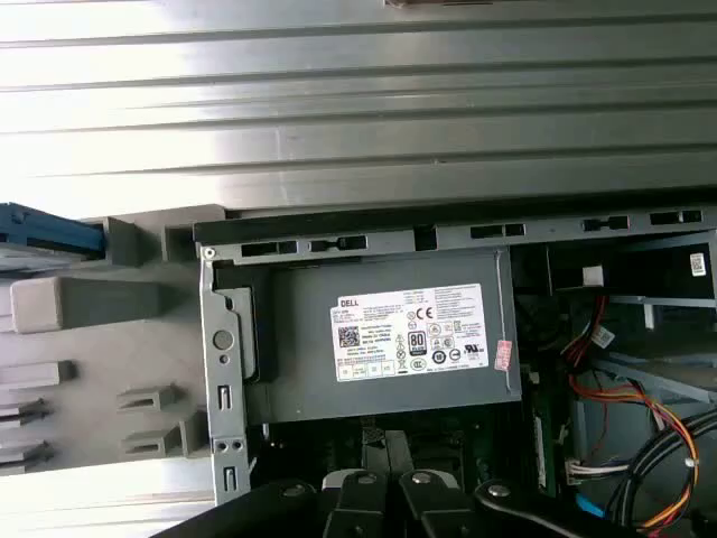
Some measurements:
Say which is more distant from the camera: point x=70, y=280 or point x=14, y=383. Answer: Point x=14, y=383
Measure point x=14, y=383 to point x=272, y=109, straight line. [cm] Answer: 31.1 centimetres
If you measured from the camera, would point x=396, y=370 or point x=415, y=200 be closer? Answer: Point x=396, y=370
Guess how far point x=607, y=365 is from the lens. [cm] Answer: 32.4 centimetres
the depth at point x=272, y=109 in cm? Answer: 38.4 centimetres
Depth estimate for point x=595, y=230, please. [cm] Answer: 21.7 centimetres
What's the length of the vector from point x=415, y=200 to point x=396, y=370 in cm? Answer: 19.8 centimetres
